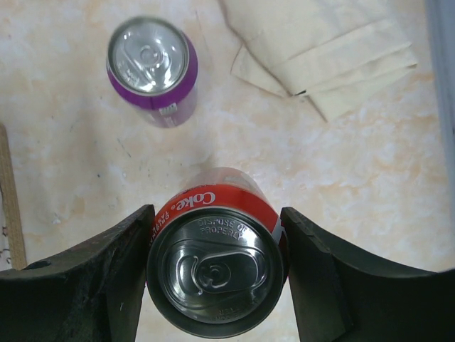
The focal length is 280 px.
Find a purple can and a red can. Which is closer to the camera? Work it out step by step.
Purple can: at (152, 58), depth ≈ 18.6 cm
Red can: at (217, 265), depth ≈ 10.5 cm
Compare the depths: 10.5 < 18.6
Closer to the camera: red can
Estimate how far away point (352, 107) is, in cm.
31.0
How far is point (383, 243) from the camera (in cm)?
32.6
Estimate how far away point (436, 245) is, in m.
0.334
